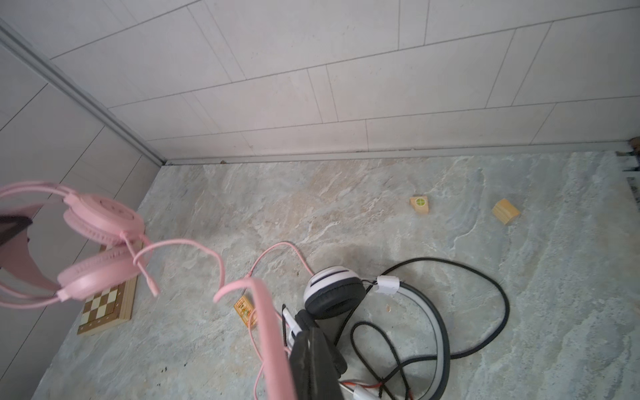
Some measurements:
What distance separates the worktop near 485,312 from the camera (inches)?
Approx. 13 inches
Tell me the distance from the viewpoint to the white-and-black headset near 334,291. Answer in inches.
Approx. 13 inches
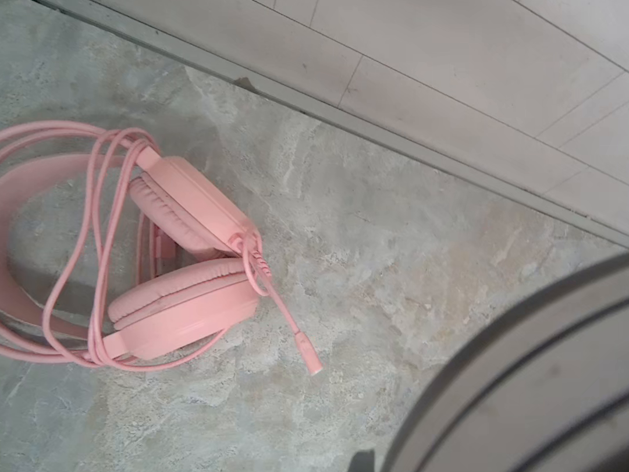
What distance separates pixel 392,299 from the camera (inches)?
Approx. 17 inches
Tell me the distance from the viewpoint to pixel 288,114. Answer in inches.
Approx. 18 inches
